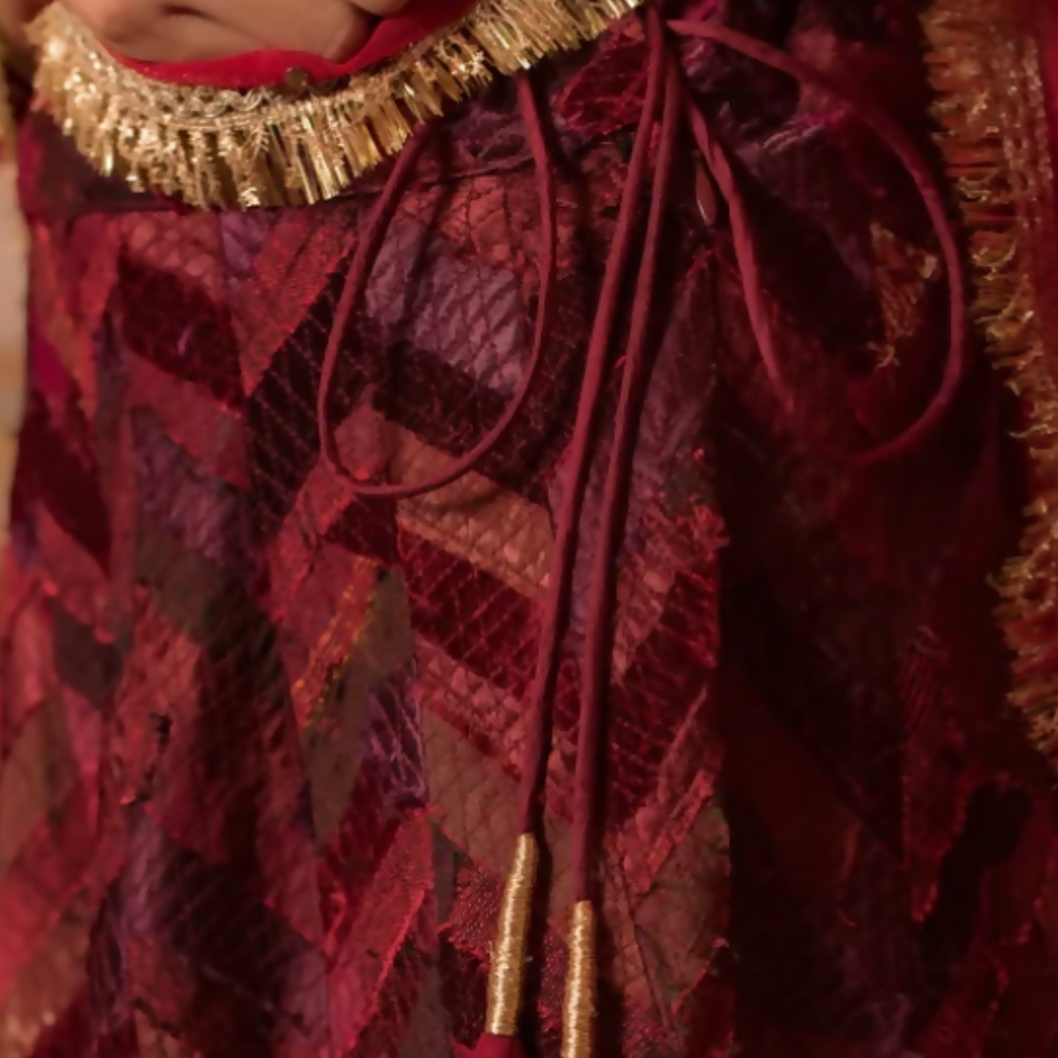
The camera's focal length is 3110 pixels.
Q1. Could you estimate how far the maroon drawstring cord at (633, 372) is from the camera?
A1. 844 millimeters

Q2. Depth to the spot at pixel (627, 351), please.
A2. 846 millimeters

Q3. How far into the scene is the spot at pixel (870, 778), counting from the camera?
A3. 894 millimeters

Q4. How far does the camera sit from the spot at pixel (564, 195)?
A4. 860 millimeters

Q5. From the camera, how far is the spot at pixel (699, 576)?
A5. 845 millimeters

